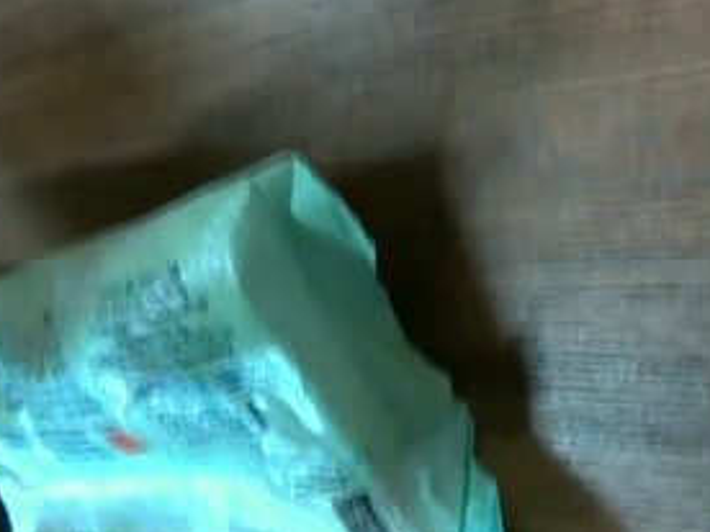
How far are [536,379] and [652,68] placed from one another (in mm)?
43

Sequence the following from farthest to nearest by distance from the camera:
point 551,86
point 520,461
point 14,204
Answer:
point 14,204 → point 520,461 → point 551,86

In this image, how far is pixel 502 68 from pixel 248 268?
0.036 meters

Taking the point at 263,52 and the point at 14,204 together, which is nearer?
the point at 263,52

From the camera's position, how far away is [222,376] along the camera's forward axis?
101 mm

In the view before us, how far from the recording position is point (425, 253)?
4.25 inches

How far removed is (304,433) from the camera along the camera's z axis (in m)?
0.100

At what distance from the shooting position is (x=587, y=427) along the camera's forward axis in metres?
0.106

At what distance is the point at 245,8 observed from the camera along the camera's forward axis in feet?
0.349

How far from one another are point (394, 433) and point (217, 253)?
1.20 inches

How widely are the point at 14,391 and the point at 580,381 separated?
0.274 feet

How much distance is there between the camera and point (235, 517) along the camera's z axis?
4.74 inches

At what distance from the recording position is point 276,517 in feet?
0.375

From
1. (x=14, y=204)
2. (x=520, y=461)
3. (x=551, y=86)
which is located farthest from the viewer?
(x=14, y=204)

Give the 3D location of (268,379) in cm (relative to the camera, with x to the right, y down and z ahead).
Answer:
(-1.0, 1.3, 9.8)

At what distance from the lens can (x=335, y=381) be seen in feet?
0.321

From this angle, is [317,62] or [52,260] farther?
[52,260]

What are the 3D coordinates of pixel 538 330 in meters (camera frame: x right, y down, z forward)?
(0.023, 0.008, 0.104)

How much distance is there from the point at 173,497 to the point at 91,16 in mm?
71

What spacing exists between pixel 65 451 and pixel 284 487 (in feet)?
0.135

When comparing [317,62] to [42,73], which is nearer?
[317,62]

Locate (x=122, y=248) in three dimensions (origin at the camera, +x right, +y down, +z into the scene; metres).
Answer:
(-0.030, -0.002, 0.109)

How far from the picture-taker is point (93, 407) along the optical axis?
0.118 meters
